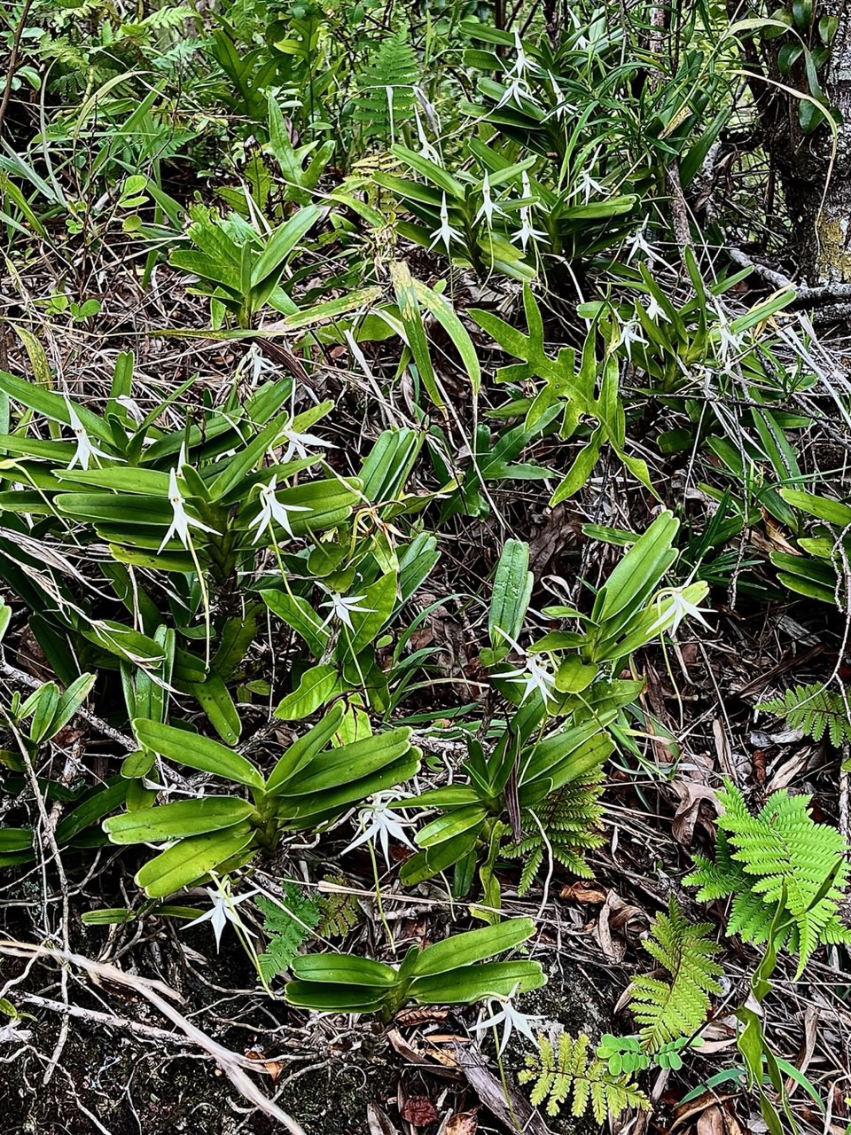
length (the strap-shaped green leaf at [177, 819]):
0.12 m
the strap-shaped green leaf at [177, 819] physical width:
0.03 m
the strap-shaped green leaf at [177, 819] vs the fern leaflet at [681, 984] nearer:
the strap-shaped green leaf
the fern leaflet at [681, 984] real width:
0.08 m
